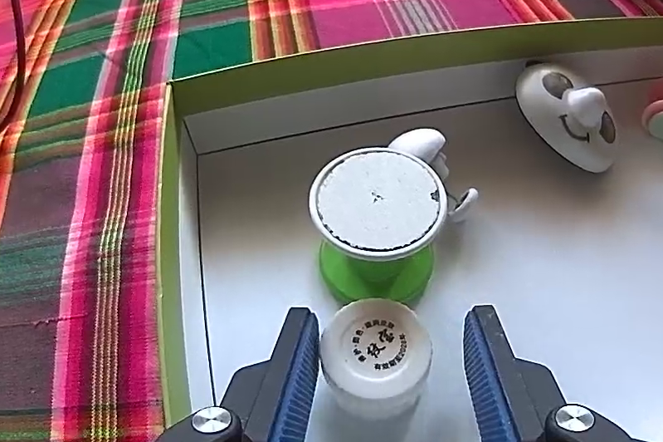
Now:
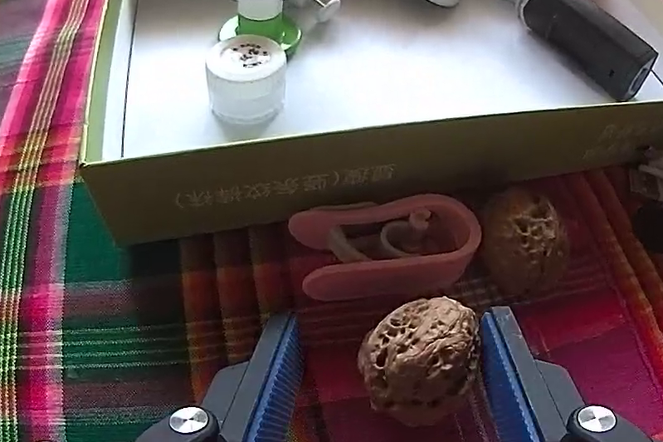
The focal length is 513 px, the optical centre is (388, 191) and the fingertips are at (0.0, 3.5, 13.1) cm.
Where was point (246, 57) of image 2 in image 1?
[377, 350]
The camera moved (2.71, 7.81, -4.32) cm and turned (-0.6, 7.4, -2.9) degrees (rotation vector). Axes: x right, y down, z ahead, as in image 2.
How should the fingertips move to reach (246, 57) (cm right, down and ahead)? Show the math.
Match in image 1: (377, 350)
Lens distortion: small
With the camera's turn undone = (377, 350) rotated by (0.6, -7.4, 2.9) degrees = (302, 344)
Parallax in y = 344 − 57 = 287 px
Pixels from centre = 344 − 191 = 153 px
Depth = (focal length × move down − pixels from centre × move ahead) ÷ parallax = (513 × 7.81 − 153 × (-4.32)) ÷ 287 = (4006.53 − (-660.96)) ÷ 287 = 4667.49 ÷ 287 = 16.3 cm
Right of the camera ≈ -4.8 cm
Down from the camera ≈ -4.5 cm
Offset = (right, down, depth) − fingertips = (-4.8, -4.5, 16.3) − (0.0, 3.5, 13.1) = (-4.8, -8.0, 3.2) cm
Between the fingers? no
